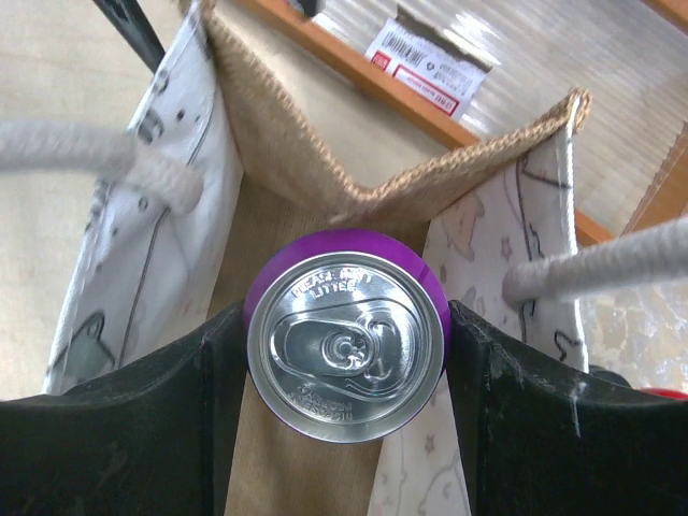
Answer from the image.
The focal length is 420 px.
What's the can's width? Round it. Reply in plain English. 6 cm or so.
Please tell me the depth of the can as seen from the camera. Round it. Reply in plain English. About 12 cm from the camera.
